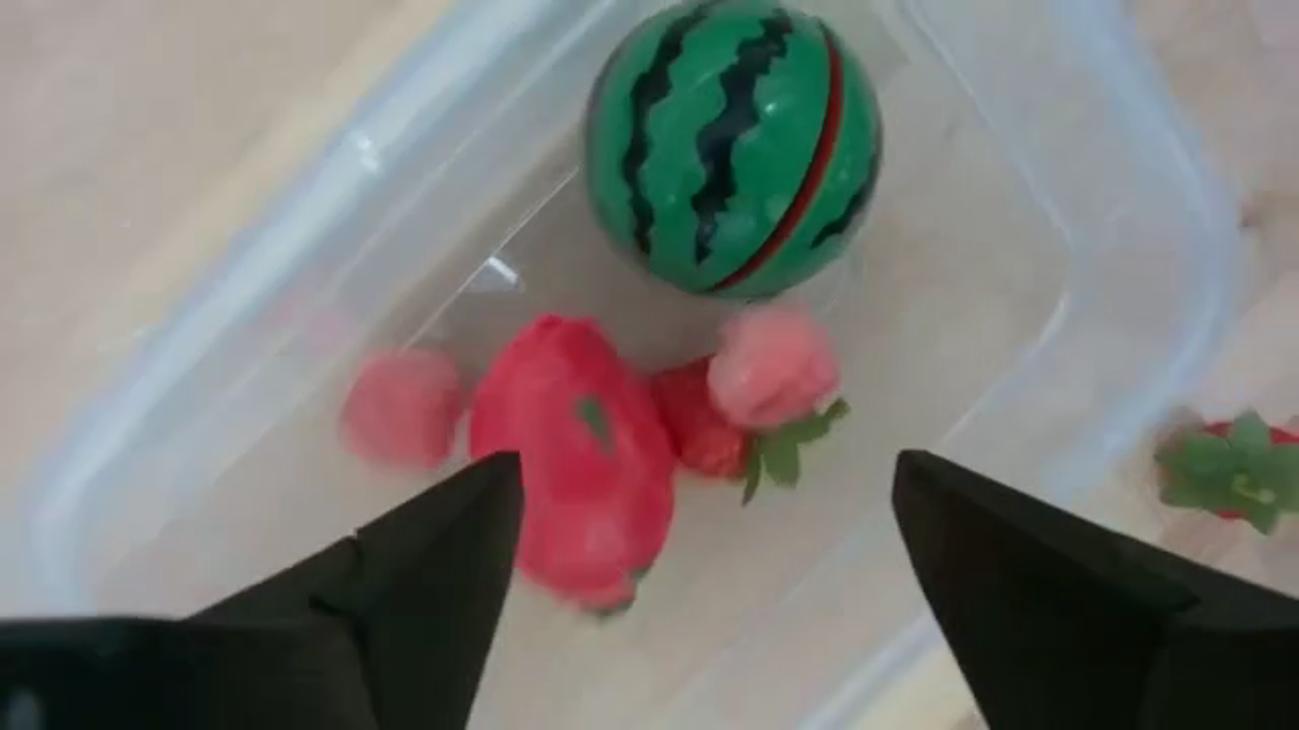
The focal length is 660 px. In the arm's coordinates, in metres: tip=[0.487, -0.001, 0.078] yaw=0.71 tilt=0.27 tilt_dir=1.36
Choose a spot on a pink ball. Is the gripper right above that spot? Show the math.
Pink ball: pixel (774, 372)
Spot straight below the gripper: (660, 422)
Gap right in the image ≈ 0.024 m
Gap up in the image ≈ 0.012 m
Image right, in the arm's axes = (cos(yaw), sin(yaw)) = (cos(0.71), sin(0.71)) = (0.758, 0.652)
Image up, in the arm's axes = (-sin(yaw), cos(yaw)) = (-0.652, 0.758)
Move = gap right × image right + gap up × image up = 0.024 × (0.758, 0.652) + 0.012 × (-0.652, 0.758) = (0.010, 0.025) m
New position = tip + move = (0.487, -0.001) + (0.010, 0.025) = (0.497, 0.024) m
Length of the move = √(0.010² + 0.025²) = 0.027 m
Lined up (within 0.02 m)? 0.027 ≥ 0.02, so no
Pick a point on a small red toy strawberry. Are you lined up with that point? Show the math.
Small red toy strawberry: pixel (1228, 463)
Spot straight below the gripper: (660, 422)
Gap right in the image ≈ 0.186 m
Gap up in the image ≈ -0.028 m
Image right, in the arm's axes = (cos(yaw), sin(yaw)) = (cos(0.71), sin(0.71)) = (0.758, 0.652)
Image up, in the arm's axes = (-sin(yaw), cos(yaw)) = (-0.652, 0.758)
Move = gap right × image right + gap up × image up = 0.186 × (0.758, 0.652) + (-0.028) × (-0.652, 0.758) = (0.159, 0.100) m
New position = tip + move = (0.487, -0.001) + (0.159, 0.100) = (0.646, 0.099) m
Length of the move = √(0.159² + 0.100²) = 0.188 m
Lined up (within 0.02 m)? 0.188 ≥ 0.02, so no
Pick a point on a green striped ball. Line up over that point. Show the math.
Green striped ball: pixel (733, 110)
Spot straight below the gripper: (660, 422)
Gap right in the image ≈ 0.007 m
Gap up in the image ≈ 0.062 m
Image right, in the arm's axes = (cos(yaw), sin(yaw)) = (cos(0.71), sin(0.71)) = (0.758, 0.652)
Image up, in the arm's axes = (-sin(yaw), cos(yaw)) = (-0.652, 0.758)
Move = gap right × image right + gap up × image up = 0.007 × (0.758, 0.652) + 0.062 × (-0.652, 0.758) = (-0.035, 0.052) m
New position = tip + move = (0.487, -0.001) + (-0.035, 0.052) = (0.452, 0.051) m
Length of the move = √((-0.035)² + 0.052²) = 0.063 m
Lined up before moving (within 0.02 m)? 0.063 ≥ 0.02, so no
